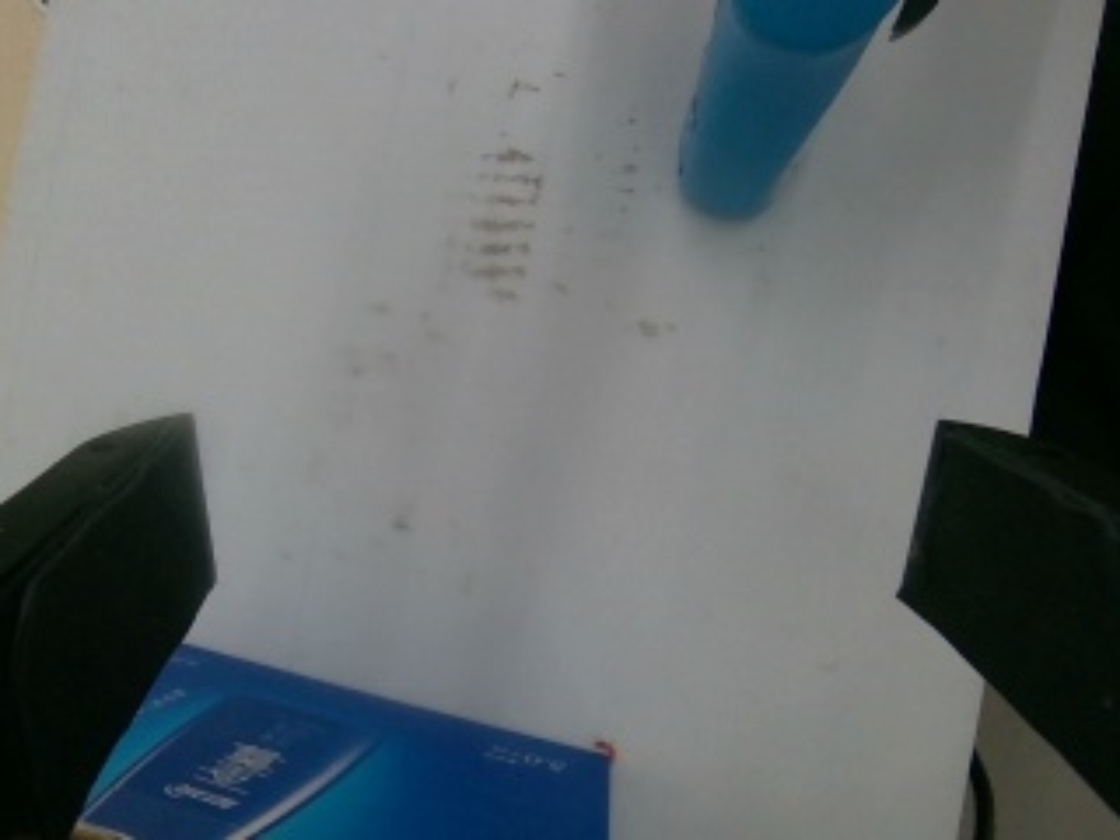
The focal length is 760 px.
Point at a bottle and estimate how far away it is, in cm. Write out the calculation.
Pixel: (761, 106)
Edge pixels: (707, 45), (818, 118)
Span in the image = sqrt((818 - 707)^2 + (118 - 45)^2) = 133 px
Actual span ≈ 4.2 cm
Distance from the camera = focal length * actual span / span in the image = 760 * 4.2 / 133 = 24.0 cm
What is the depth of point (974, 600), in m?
0.081
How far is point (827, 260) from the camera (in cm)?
32.9
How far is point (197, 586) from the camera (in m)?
0.090
